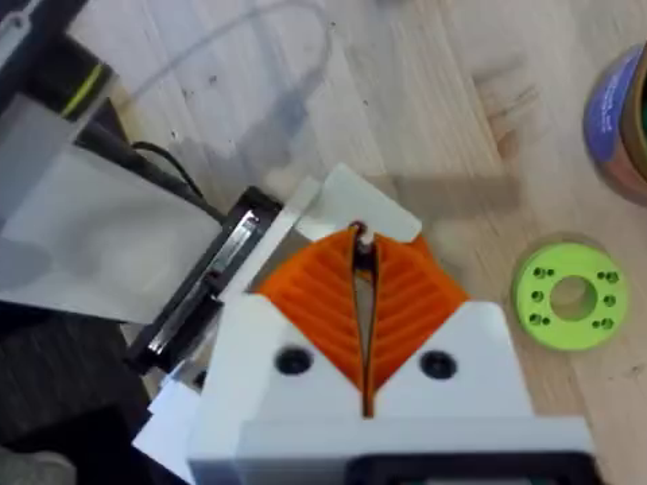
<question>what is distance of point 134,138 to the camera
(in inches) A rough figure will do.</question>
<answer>It's 17in away.</answer>
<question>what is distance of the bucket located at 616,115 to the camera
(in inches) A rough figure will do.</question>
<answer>It's 13in away.</answer>
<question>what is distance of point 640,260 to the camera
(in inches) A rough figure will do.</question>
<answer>It's 16in away.</answer>
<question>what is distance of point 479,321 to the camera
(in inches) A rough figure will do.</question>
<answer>It's 5in away.</answer>
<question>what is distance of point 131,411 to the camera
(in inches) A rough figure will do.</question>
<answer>It's 66in away.</answer>
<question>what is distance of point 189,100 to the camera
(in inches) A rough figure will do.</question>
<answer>It's 17in away.</answer>
